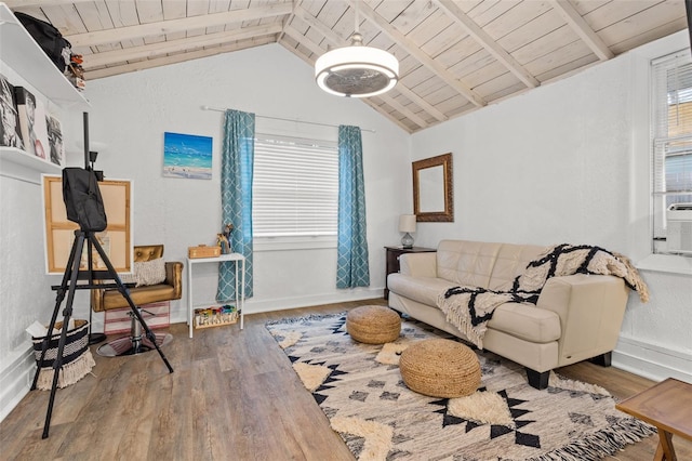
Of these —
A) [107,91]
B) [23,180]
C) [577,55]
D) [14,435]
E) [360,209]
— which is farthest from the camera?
[360,209]

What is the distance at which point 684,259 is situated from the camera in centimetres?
229

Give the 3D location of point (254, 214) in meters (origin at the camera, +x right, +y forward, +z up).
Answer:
(-1.11, 4.12, 0.19)

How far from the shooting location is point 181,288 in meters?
3.25

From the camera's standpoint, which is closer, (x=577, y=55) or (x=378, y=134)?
(x=577, y=55)

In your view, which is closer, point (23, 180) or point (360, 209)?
point (23, 180)

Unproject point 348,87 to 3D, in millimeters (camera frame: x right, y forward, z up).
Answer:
(19, 2338, 990)

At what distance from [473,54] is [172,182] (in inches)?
132

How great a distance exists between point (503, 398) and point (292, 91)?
3.95 meters

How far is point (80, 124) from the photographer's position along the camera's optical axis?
10.8 ft

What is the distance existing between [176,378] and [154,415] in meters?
0.46

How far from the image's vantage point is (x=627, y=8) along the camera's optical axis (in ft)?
7.60

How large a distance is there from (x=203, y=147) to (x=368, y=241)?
2.40 m

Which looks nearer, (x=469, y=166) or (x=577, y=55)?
(x=577, y=55)

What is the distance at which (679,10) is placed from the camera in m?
2.22

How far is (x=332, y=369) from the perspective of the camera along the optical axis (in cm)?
249

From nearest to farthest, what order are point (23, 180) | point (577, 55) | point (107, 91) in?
point (23, 180) < point (577, 55) < point (107, 91)

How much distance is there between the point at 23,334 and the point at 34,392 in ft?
1.28

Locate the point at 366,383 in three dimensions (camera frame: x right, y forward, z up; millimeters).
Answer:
(134, 2264, -1024)

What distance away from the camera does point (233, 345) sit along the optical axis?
3.02 metres

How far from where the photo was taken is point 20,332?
7.33 ft

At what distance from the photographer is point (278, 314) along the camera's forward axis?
4.02 m

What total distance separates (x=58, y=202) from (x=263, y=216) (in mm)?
2124
